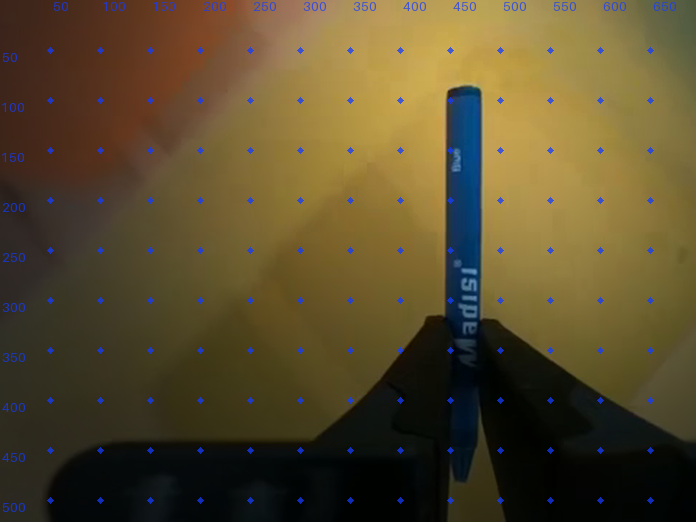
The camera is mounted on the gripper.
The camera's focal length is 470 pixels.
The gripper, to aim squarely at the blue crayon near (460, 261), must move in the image up.
